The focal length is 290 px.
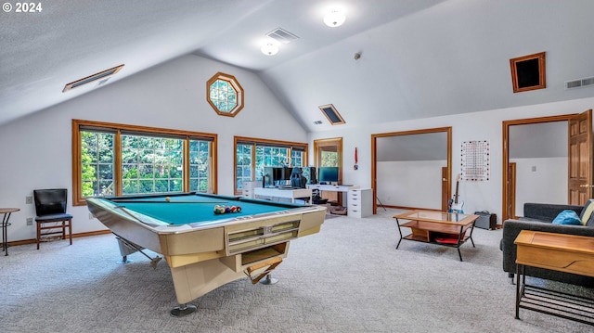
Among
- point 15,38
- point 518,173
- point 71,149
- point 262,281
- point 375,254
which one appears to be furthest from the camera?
point 518,173

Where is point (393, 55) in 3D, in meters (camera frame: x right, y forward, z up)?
(1.71, 5.18, 1.96)

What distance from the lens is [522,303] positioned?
229 cm

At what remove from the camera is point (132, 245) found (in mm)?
2648

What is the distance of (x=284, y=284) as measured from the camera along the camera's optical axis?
2.73 m

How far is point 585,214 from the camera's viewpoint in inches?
118

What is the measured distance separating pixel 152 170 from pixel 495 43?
6.03 m

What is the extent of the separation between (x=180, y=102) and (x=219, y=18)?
270cm

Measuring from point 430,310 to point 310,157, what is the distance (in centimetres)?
618

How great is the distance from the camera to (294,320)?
209 cm

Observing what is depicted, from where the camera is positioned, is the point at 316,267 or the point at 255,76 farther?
the point at 255,76

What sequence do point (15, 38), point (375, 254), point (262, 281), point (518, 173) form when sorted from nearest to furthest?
point (15, 38) < point (262, 281) < point (375, 254) < point (518, 173)

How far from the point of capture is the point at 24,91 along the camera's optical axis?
2.80 meters

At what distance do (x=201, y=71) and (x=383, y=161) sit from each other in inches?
210

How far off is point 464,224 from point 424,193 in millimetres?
4502

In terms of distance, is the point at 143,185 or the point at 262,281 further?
the point at 143,185

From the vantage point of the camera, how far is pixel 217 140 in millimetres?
6211

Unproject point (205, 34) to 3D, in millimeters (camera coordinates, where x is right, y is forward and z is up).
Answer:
(-1281, 4125, 1846)

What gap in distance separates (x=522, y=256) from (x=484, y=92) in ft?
13.4

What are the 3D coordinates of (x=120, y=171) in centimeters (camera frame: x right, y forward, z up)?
(-305, 507, -8)

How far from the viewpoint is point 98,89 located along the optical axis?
484 centimetres

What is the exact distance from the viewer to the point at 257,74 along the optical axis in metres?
7.02

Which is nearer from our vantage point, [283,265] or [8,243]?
[283,265]
